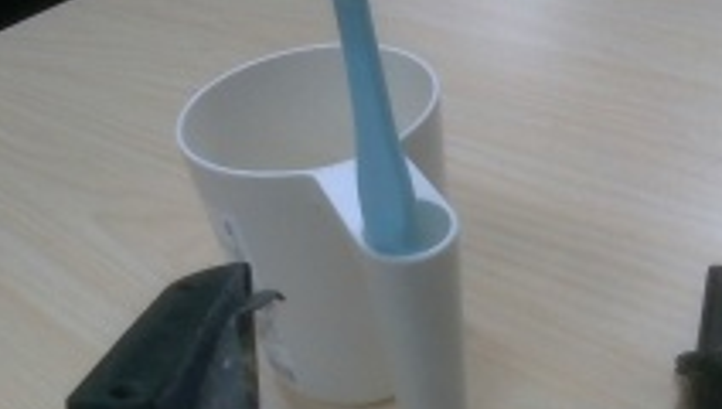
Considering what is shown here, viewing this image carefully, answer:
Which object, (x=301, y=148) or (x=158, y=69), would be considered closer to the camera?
(x=301, y=148)

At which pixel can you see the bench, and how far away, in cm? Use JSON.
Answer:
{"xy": [710, 195], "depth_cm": 29.8}

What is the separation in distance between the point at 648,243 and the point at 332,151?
129mm

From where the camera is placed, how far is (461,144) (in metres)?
0.354

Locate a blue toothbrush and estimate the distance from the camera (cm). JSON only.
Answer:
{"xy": [362, 73], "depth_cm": 13.5}

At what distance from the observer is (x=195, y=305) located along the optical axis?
87 mm

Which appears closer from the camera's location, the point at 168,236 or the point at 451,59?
the point at 168,236

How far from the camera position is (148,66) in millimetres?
474

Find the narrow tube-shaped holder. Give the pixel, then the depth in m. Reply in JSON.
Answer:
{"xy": [427, 349], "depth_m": 0.169}

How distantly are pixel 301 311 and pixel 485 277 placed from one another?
0.094m

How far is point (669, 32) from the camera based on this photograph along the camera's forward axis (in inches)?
16.21

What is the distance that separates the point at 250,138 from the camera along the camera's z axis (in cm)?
24.3

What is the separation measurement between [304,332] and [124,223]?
0.520 ft

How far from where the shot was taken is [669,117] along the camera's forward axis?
1.136 feet

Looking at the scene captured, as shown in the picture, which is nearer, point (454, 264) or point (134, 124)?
point (454, 264)

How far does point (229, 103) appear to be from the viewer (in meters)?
0.236

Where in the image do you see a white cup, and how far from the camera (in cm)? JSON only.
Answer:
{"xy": [267, 195], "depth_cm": 18.6}

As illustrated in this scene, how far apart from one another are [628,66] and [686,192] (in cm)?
11.1

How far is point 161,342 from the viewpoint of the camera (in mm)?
78

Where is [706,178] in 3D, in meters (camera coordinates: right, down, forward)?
(0.147, -0.011, 0.307)

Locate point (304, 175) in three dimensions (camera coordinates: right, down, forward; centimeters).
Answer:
(-1.3, -0.7, 18.0)
